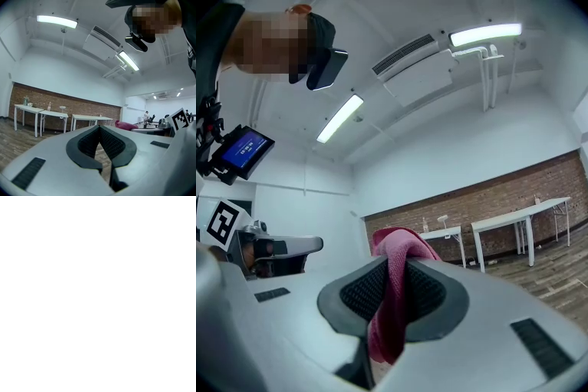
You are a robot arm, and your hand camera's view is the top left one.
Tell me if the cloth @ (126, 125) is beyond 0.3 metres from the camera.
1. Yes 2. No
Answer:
2.
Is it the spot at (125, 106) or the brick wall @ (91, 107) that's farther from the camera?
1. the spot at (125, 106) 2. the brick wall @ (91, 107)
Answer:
1.
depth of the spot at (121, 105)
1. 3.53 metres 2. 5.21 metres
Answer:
1.
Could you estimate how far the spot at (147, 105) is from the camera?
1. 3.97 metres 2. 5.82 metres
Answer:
2.
